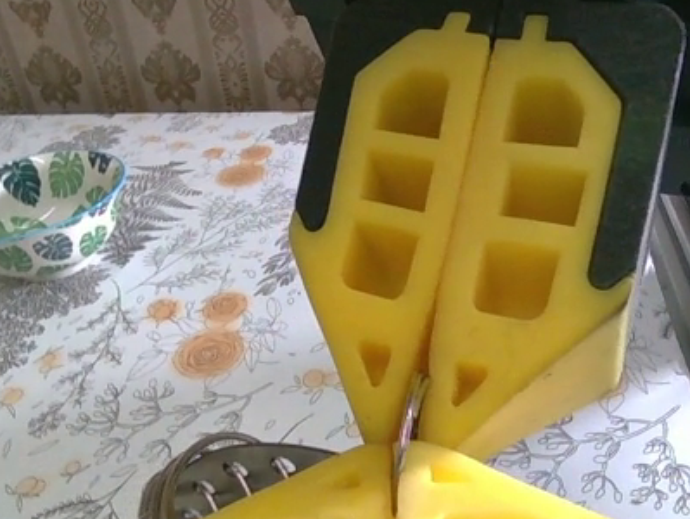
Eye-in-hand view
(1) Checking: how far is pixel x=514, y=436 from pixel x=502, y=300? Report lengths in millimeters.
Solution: 20
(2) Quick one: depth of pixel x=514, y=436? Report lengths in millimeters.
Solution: 99
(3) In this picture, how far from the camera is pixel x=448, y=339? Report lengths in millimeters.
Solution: 93
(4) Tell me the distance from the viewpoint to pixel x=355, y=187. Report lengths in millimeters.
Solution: 102
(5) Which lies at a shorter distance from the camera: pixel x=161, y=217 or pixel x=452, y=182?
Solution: pixel x=452, y=182
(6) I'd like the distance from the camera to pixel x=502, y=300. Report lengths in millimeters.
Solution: 100
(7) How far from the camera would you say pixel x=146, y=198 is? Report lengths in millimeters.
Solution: 547
